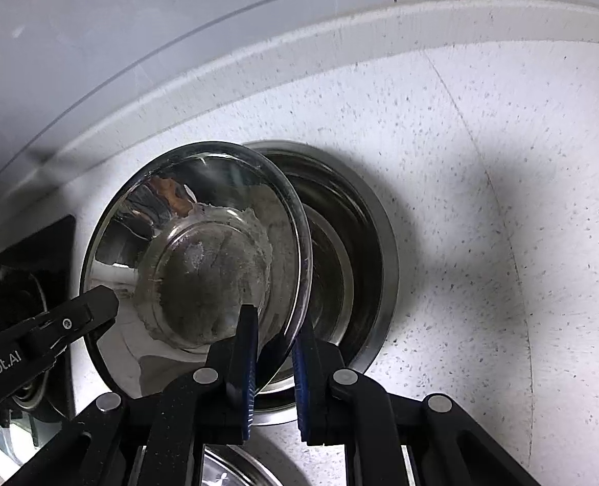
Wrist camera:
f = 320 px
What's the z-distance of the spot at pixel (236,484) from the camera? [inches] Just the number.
7.3
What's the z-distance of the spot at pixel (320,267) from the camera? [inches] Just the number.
7.0
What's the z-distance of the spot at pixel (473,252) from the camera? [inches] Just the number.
7.8
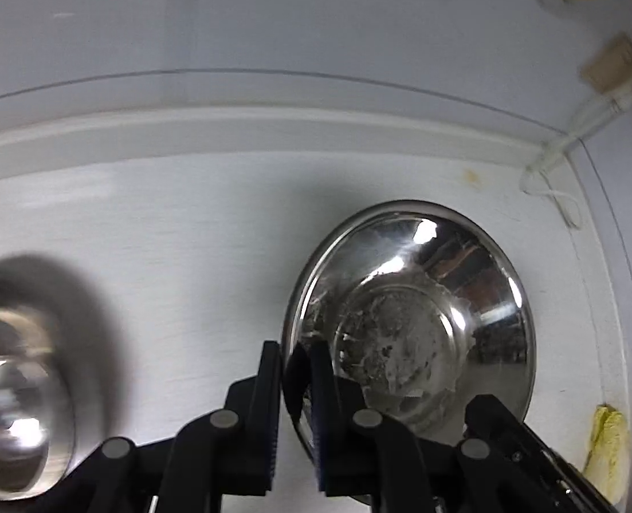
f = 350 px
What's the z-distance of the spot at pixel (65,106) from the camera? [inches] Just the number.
7.6
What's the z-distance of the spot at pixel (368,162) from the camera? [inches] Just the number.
14.0
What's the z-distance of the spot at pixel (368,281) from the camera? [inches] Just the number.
6.0
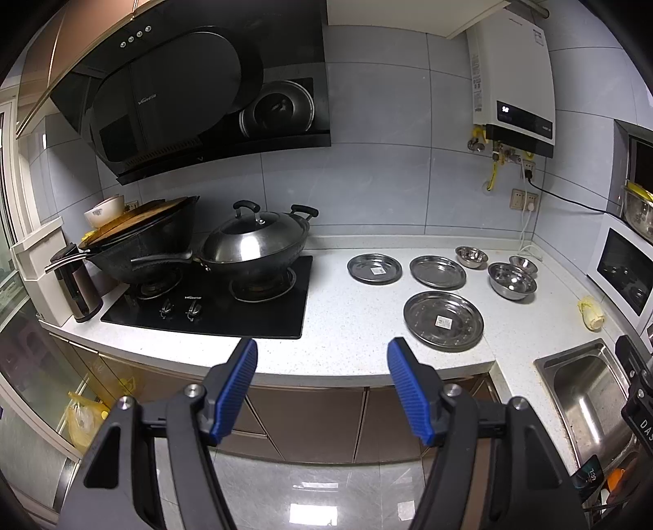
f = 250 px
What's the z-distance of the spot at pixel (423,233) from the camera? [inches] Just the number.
34.7
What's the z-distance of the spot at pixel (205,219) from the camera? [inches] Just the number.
34.4
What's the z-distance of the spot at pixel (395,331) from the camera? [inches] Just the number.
21.3
